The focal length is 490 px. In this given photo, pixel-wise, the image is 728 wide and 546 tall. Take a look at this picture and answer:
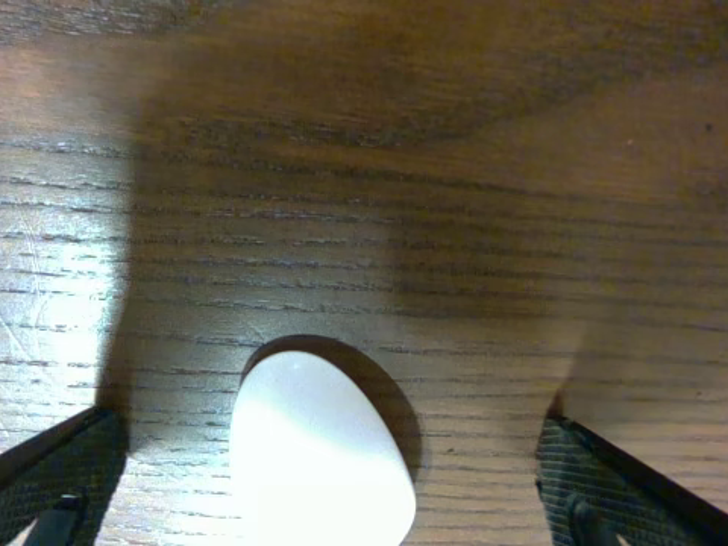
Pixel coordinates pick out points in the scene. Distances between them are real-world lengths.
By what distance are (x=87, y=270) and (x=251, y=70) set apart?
0.141 ft

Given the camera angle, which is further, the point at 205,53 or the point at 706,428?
the point at 706,428

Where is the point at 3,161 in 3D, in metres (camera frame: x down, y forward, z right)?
(-0.017, 0.071, -0.056)

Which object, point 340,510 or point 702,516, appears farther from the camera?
point 340,510

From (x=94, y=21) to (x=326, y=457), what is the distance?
0.262 feet

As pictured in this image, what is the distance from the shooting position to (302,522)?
9.8cm

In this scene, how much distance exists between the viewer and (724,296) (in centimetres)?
8.9

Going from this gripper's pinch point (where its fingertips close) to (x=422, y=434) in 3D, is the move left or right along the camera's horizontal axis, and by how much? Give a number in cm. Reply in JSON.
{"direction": "right", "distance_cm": 1.9}

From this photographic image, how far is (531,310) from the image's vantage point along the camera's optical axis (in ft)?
0.287

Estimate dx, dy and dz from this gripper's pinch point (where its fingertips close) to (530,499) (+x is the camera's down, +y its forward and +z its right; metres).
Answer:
(0.013, 0.012, 0.042)

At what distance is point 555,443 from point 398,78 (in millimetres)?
69

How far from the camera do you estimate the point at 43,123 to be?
69mm

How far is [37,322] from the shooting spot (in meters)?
0.083

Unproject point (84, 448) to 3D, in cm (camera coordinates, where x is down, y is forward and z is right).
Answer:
(3.0, 8.1, -4.8)

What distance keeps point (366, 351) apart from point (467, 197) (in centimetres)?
3.2

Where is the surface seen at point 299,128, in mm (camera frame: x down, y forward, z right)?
(-21, 72, -10)

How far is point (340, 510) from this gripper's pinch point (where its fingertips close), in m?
0.013

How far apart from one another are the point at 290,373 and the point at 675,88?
0.074 metres

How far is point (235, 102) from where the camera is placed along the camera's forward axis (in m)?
0.070

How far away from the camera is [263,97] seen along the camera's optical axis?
0.231ft

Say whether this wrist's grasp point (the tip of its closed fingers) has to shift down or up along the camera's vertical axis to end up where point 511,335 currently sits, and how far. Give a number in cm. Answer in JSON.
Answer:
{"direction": "up", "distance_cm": 2.3}

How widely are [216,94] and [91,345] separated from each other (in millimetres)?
50

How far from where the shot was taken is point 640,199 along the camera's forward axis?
0.264 feet

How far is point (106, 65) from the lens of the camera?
0.067m

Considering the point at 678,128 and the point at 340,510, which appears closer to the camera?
the point at 678,128
